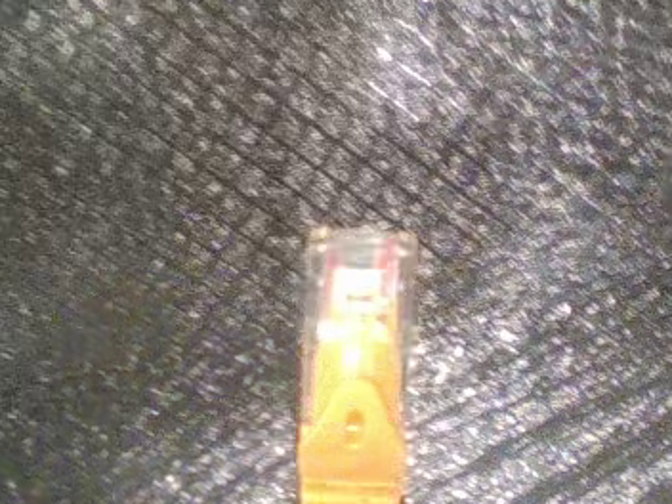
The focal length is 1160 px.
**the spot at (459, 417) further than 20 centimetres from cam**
Yes.

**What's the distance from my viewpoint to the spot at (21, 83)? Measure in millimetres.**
316 millimetres.

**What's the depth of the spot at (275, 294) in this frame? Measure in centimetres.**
32.3 centimetres.

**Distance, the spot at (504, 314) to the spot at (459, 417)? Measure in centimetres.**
3.2 centimetres.

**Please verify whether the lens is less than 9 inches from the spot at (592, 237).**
No.

